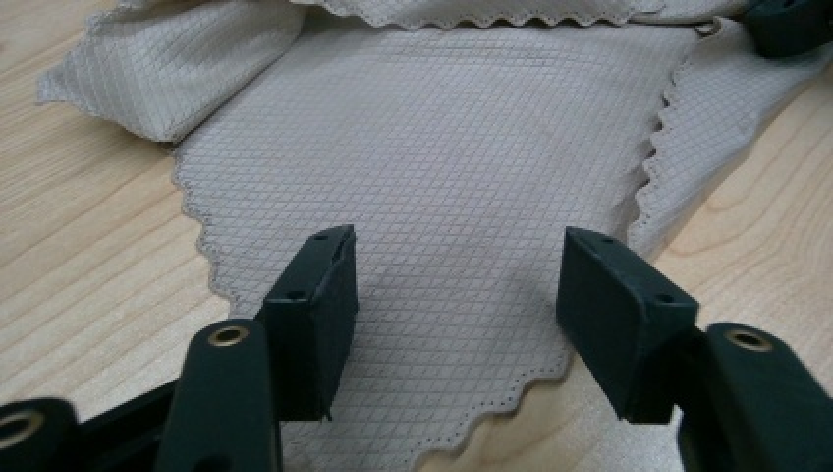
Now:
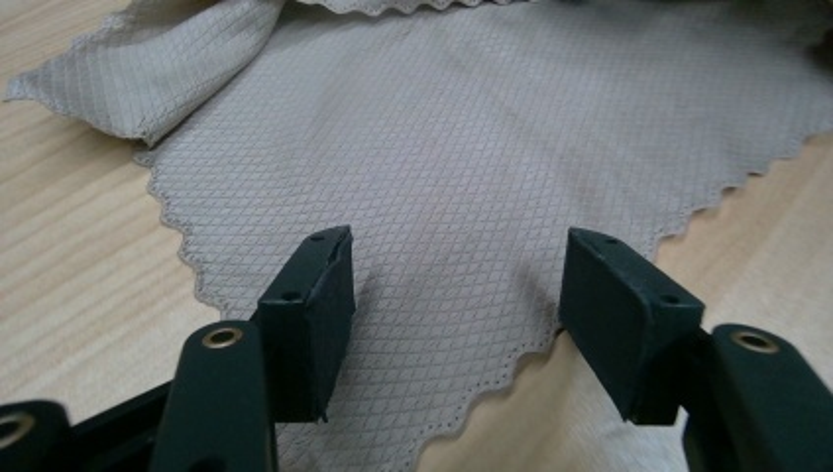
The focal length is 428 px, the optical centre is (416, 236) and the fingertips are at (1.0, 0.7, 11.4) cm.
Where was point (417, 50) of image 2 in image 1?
[451, 61]
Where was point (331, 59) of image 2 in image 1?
[360, 64]
